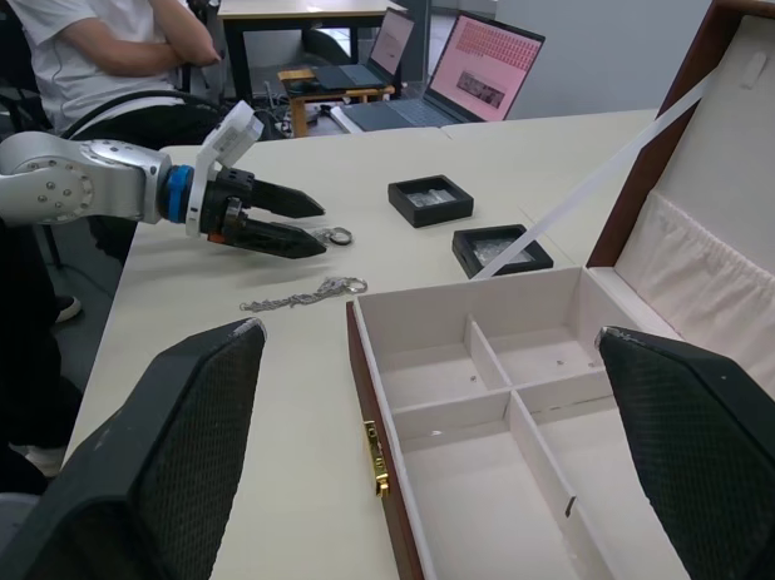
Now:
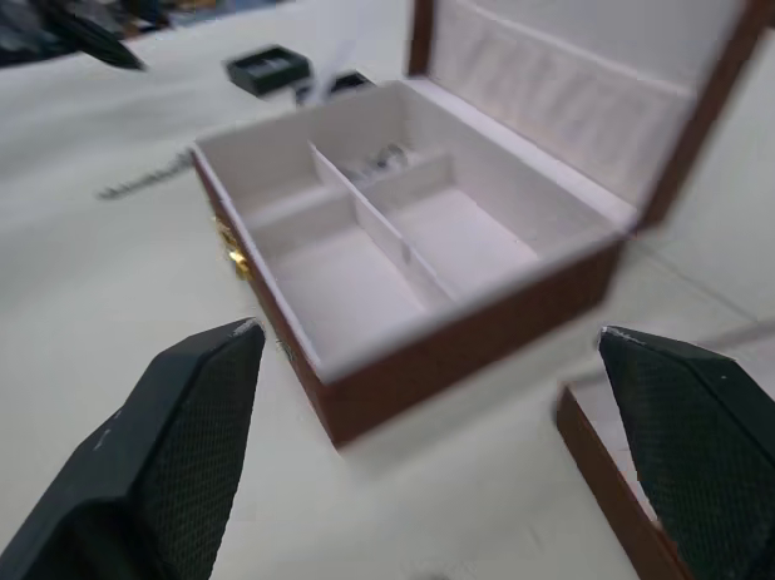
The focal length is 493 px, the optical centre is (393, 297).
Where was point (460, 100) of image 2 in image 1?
[651, 309]
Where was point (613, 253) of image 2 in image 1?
out of view
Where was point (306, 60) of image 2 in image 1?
[471, 200]
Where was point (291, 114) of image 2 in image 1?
[457, 284]
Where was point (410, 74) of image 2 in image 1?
[597, 264]
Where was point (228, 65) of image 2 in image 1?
[393, 187]
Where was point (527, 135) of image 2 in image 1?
hidden
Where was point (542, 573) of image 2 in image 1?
out of view
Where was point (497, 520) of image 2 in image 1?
out of view
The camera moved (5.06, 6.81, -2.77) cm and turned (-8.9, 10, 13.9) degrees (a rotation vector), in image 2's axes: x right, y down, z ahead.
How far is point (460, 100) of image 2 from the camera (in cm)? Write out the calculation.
Same point in image 1: (651, 309)
Lens distortion: small
Without the rotation = (651, 309) rotated by (8.9, -10, -13.9) degrees = (540, 185)
Shift in y = 185 − 100 = 85 px
Pixels from centre = 185 − 297 = -112 px
Depth = (focal length × move down − pixels from centre × move ahead) / shift = (493 × 6.81 − (-112) × (-2.77)) / 85 = (3357.33 − 310.24) / 85 = 3047.09 / 85 = 35.8 cm
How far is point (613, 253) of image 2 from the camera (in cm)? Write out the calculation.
Same point in image 1: out of view, so can't triangulate
Depth ≈ 24.3 cm
